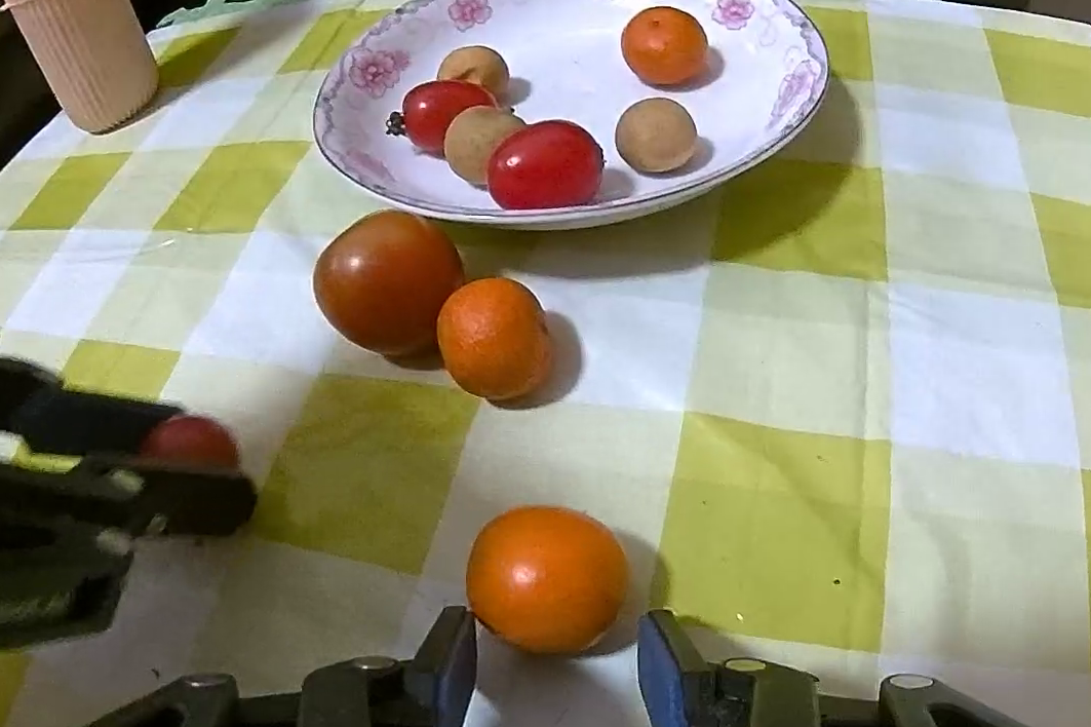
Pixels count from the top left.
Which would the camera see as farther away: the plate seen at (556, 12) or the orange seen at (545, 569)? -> Looks like the plate.
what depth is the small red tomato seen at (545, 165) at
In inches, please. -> Somewhere near 8 in.
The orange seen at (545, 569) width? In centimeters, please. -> My estimate is 3 cm.
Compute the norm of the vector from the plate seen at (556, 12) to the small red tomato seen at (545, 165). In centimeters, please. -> That's roughly 14 cm.
